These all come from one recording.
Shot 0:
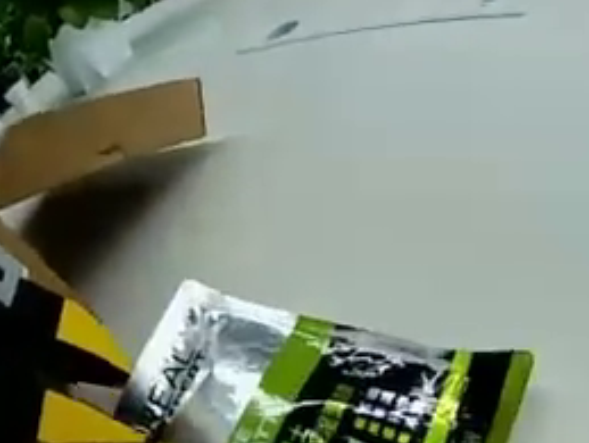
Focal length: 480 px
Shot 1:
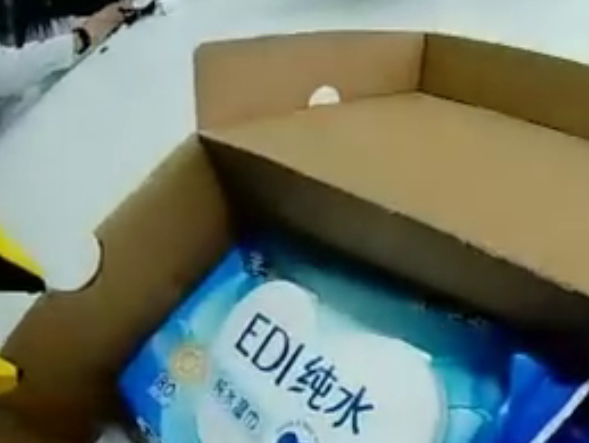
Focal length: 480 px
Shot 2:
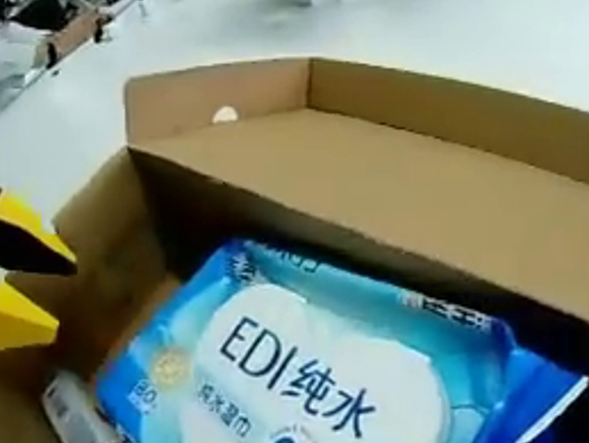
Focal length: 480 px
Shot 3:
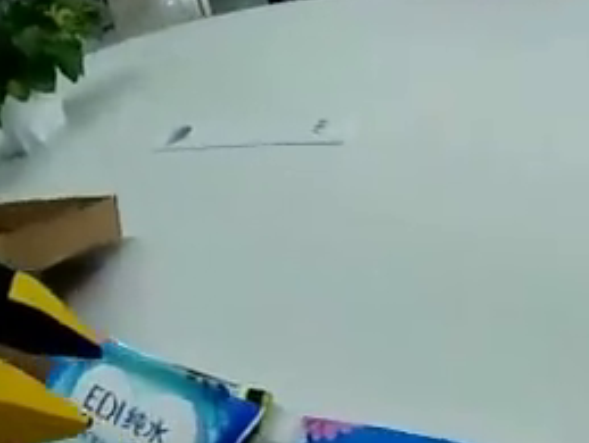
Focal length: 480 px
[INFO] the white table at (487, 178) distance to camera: 378 mm
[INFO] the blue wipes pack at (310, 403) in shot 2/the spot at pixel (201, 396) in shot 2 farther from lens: the spot at pixel (201, 396) in shot 2
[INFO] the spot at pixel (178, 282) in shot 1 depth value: 218 mm
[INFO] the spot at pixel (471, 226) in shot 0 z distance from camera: 177 mm
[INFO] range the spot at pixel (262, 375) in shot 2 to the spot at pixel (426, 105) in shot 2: 206 mm
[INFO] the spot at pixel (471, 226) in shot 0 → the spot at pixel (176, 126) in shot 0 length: 200 mm
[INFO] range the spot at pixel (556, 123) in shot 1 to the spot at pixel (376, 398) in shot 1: 177 mm
